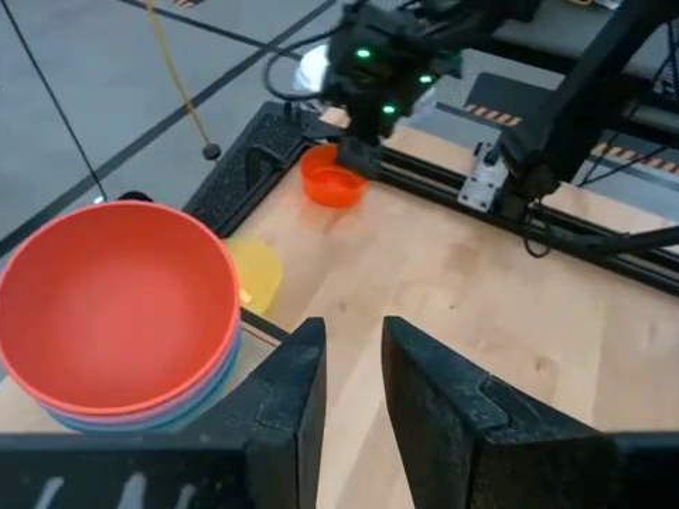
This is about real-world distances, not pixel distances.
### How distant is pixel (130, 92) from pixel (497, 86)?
197.7 cm

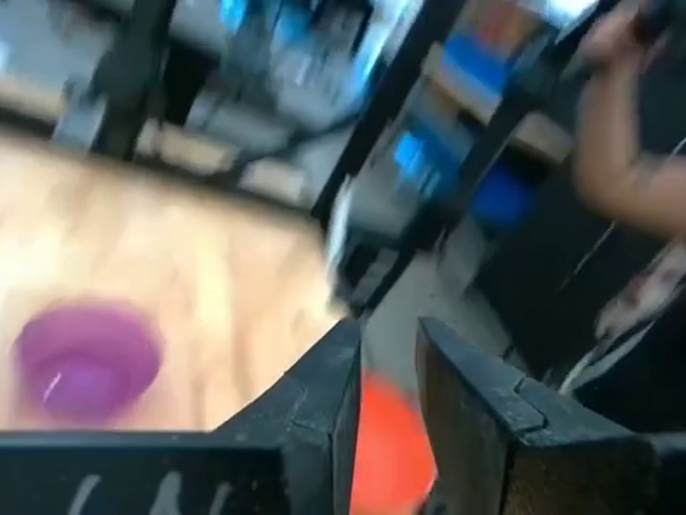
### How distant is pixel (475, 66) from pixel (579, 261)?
147.6 cm

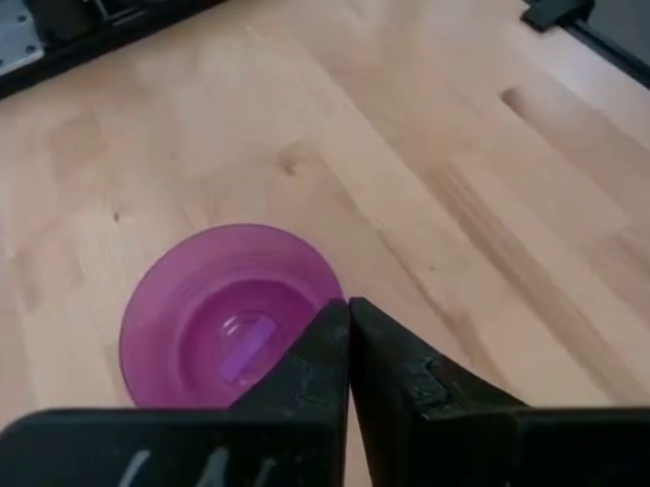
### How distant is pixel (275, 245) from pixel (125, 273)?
10.6 cm

